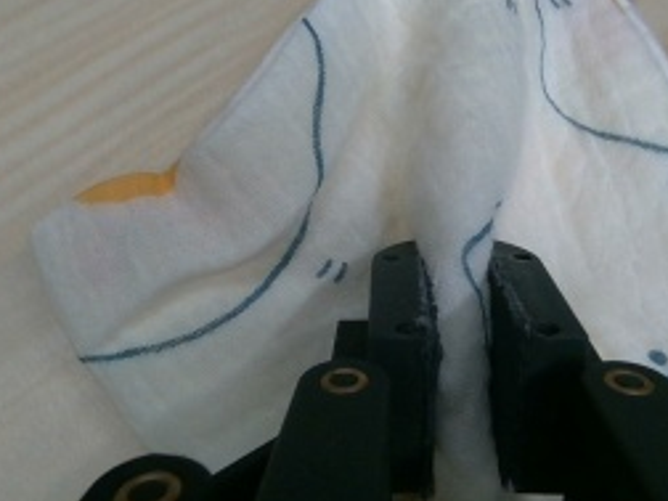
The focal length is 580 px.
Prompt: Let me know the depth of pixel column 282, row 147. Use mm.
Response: It's about 99mm away.

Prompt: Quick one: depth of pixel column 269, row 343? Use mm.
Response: Its depth is about 91mm.

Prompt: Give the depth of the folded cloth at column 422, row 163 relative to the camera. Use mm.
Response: Estimated at 95mm.

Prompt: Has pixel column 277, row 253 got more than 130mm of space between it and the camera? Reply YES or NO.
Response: NO

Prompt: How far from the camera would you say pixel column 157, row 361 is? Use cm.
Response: That's 9cm.

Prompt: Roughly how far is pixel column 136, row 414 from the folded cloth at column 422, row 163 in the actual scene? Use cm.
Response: About 6cm apart.

